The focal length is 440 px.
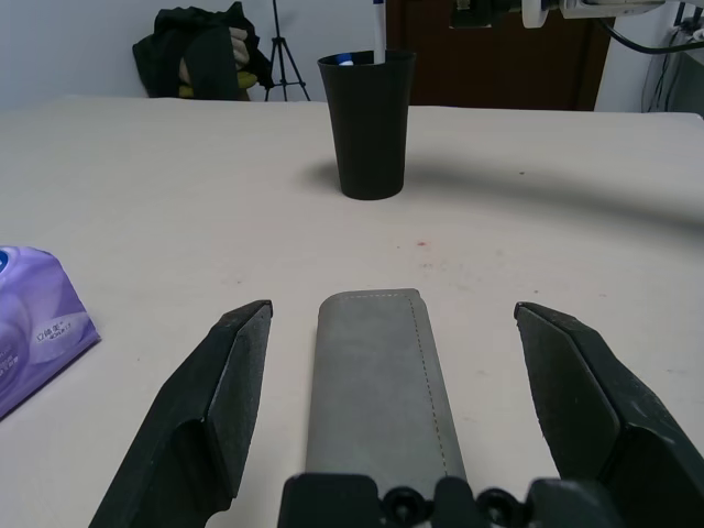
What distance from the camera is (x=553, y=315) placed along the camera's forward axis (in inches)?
4.18

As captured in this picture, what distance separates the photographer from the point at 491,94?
77.36 inches

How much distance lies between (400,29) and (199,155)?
1849 millimetres

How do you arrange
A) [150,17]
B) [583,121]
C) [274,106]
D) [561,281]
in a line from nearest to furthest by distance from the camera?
[561,281] → [583,121] → [274,106] → [150,17]

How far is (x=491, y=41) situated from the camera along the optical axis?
185.9 cm

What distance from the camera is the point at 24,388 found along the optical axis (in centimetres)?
21.8

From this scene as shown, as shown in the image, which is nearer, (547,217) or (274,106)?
(547,217)

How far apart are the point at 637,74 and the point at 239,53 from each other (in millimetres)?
1687

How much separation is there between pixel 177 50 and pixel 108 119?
0.983m

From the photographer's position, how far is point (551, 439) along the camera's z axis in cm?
9.7

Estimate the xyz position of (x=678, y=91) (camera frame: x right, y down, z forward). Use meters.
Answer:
(1.243, -0.671, 1.639)

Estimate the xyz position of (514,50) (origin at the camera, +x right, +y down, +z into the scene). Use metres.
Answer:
(0.689, -0.929, 1.834)

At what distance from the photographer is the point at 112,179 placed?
1.632 ft

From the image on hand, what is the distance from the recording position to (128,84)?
1.649m

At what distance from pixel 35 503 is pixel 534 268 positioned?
0.292 m

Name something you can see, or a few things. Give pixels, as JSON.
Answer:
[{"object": "grey glasses case", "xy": [380, 380]}]

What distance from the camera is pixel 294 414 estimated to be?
0.202 m

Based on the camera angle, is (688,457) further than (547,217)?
No
